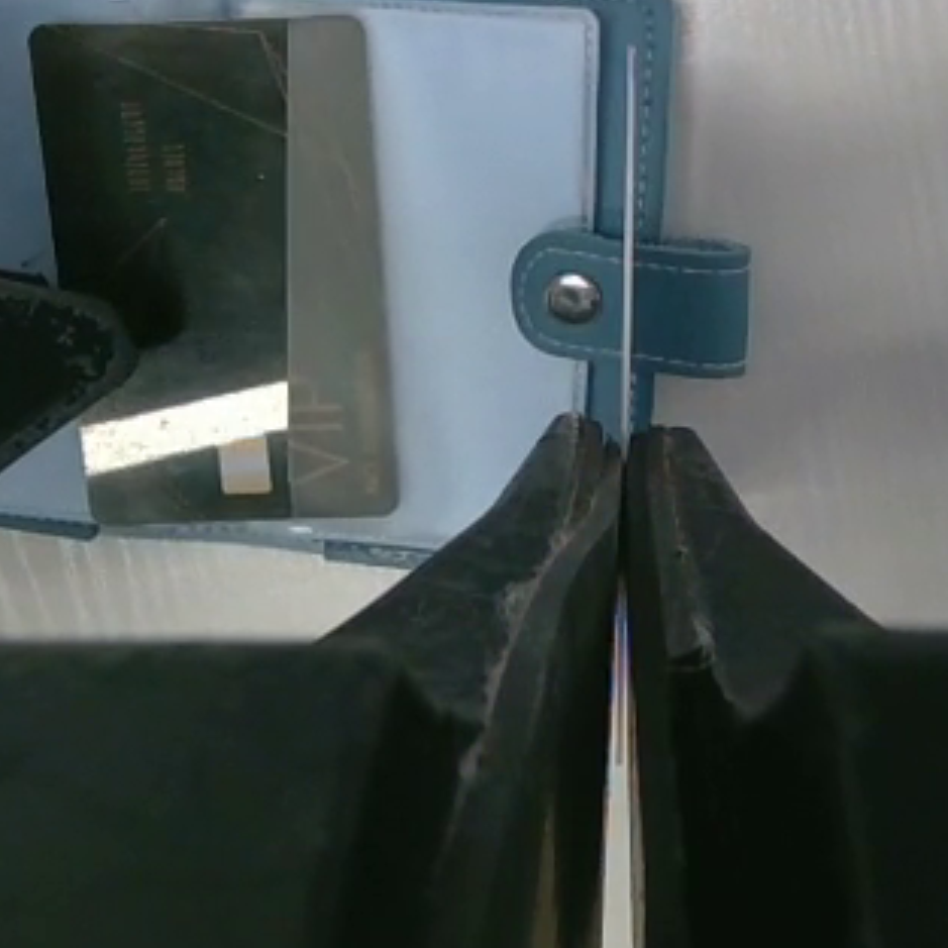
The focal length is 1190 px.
Question: how long the black VIP credit card near x=210, y=146 is?
1. 0.039 metres 2. 0.026 metres 3. 0.085 metres 4. 0.057 metres
Answer: 3

Question: How wide is the black VIP credit card near x=210, y=146, for grasping purposes?
1. 0.077 metres 2. 0.108 metres 3. 0.039 metres 4. 0.055 metres
Answer: 4

